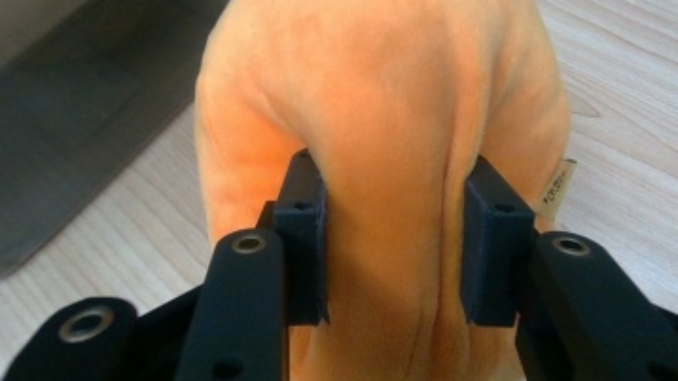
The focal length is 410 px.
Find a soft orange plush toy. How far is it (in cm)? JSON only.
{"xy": [379, 63], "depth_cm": 8.7}
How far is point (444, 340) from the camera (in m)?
0.092
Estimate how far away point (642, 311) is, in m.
0.056
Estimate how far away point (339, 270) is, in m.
0.090
